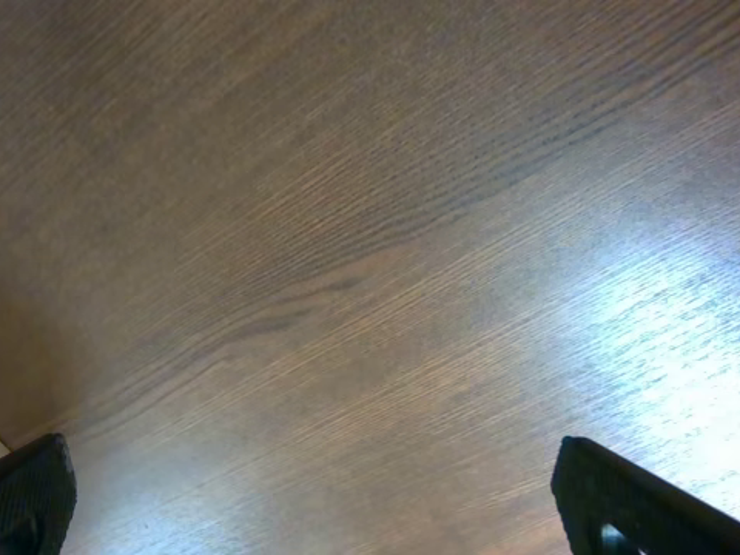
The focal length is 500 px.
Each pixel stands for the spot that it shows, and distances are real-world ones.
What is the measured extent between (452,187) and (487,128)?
3.6cm

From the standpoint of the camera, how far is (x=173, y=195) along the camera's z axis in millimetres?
294

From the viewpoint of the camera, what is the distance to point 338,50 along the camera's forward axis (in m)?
0.269

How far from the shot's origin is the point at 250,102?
0.278m

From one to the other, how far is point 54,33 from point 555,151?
0.291 m

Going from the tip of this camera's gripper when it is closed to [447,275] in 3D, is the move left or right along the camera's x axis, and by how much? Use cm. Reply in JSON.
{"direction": "right", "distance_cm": 5.6}

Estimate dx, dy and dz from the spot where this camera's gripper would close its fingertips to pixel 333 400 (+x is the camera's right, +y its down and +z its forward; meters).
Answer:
(-0.015, 0.047, 0.240)

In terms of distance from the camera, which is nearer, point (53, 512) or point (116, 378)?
point (53, 512)

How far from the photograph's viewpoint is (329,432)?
0.342 meters

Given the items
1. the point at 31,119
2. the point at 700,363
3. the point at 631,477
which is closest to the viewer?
the point at 631,477

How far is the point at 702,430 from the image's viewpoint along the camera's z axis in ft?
1.100

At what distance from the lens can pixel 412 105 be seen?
0.912 ft

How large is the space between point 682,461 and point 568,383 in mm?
94

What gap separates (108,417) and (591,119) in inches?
14.31

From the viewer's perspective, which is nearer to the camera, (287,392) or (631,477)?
(631,477)

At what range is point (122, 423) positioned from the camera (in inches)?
13.53

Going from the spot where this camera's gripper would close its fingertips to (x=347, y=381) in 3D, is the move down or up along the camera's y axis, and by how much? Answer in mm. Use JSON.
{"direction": "down", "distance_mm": 34}

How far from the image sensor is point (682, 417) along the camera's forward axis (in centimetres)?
33.3

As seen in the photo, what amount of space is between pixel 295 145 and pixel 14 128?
0.571ft

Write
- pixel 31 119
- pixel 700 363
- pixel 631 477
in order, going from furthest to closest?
pixel 700 363
pixel 31 119
pixel 631 477

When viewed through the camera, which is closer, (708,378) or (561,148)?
(561,148)

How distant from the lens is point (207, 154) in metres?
0.286

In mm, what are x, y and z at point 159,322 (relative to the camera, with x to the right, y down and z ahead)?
(-140, 30, 320)

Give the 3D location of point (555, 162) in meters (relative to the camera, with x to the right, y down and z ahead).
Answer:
(0.101, -0.063, 0.287)

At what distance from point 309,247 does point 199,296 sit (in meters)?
0.079

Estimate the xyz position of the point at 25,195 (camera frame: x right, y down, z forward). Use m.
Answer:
(-0.218, -0.052, 0.294)

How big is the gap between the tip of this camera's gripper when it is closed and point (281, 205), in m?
0.220
